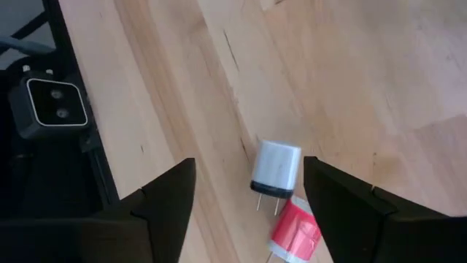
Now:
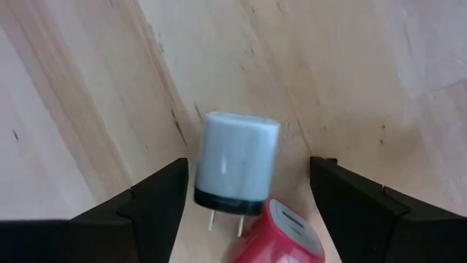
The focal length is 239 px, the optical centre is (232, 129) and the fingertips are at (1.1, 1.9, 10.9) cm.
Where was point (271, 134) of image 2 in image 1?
[296, 151]
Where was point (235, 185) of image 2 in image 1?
[274, 179]
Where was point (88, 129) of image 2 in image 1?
[188, 148]
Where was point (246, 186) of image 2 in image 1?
[280, 180]
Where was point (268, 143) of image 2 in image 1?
[294, 156]
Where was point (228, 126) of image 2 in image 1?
[272, 146]
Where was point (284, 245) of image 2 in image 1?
[303, 217]
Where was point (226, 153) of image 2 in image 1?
[270, 160]
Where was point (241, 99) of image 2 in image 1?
[282, 133]
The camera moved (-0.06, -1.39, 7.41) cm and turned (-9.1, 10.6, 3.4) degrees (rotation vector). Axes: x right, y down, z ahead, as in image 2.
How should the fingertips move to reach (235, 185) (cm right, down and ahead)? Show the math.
In image 1: (274, 179)
Lens distortion: small
Without the rotation = (274, 179) rotated by (9.1, -10.6, -3.4) degrees = (231, 139)
Shift in y = 139 − 185 = -46 px
Pixels from centre = 139 − 129 = 10 px
Depth = (focal length × move down − pixels from centre × move ahead) / shift = (239 × (-1.39) − 10 × 7.41) / (-46) = (-332.21 − 74.1) / (-46) = -406.31 / (-46) = 8.8 cm
Right of the camera = (x − centre x) × depth / focal length = (235 − 232) × 8.8 / 239 = 0.1 cm
Down from the camera = (y − centre y) × depth / focal length = (185 − 129) × 8.8 / 239 = 2.1 cm
Offset = (right, down, depth) − fingertips = (0.1, 2.1, 8.8) − (1.1, 1.9, 10.9) = (-1.0, 0.2, -2.1) cm
Between the fingers? yes
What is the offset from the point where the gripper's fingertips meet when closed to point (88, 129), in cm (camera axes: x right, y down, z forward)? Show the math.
In image 1: (188, 148)
Lens distortion: small
Without the rotation = (188, 148) rotated by (9.1, -10.6, -3.4) degrees = (140, 114)
Shift in x = 140 − 88 = 52 px
Pixels from centre = 140 − 232 = -92 px
Depth = (focal length × move right − pixels from centre × move ahead) / shift = (239 × (-0.06) − (-92) × 7.41) / 52 = (-14.34 − (-681.72)) / 52 = 667.38 / 52 = 12.8 cm
Right of the camera = (x − centre x) × depth / focal length = (88 − 232) × 12.8 / 239 = -7.7 cm
Down from the camera = (y − centre y) × depth / focal length = (129 − 129) × 12.8 / 239 = 0.0 cm
Offset = (right, down, depth) − fingertips = (-7.7, 0.0, 12.8) − (1.1, 1.9, 10.9) = (-8.8, -1.9, 1.9) cm
Between the fingers? no
